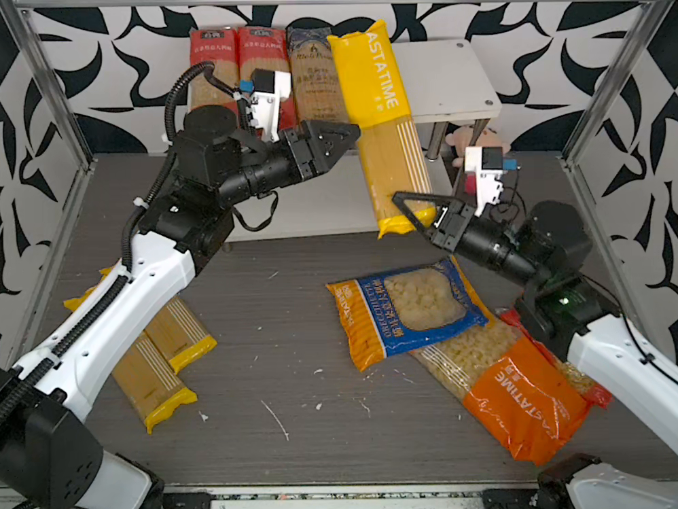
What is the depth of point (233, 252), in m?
1.07
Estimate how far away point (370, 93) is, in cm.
71.9
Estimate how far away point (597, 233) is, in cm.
115.7
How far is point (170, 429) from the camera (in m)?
0.83
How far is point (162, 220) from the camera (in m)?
0.55
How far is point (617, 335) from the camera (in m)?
0.53
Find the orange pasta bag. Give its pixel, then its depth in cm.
(518, 391), 84.8 cm
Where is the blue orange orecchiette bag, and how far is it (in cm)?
(382, 315), 91.5 cm
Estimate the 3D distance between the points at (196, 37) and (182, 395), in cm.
61.7
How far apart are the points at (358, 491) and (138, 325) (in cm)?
49.6
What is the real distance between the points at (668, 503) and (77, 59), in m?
1.18
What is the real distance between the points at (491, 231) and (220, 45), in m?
0.54
